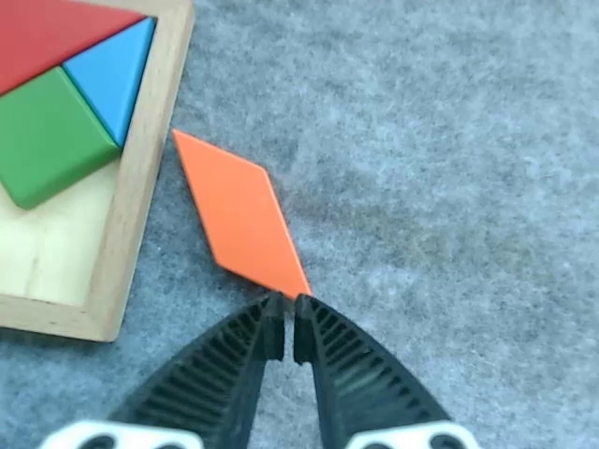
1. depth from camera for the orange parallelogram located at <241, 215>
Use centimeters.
13.5 cm.
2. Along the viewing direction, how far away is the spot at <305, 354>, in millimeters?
112 mm.
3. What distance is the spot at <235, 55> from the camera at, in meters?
0.158 m.
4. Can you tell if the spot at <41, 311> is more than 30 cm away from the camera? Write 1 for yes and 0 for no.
0
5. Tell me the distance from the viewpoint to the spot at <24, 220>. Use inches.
5.4 in.
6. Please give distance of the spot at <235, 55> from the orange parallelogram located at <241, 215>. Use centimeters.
6.4 cm.
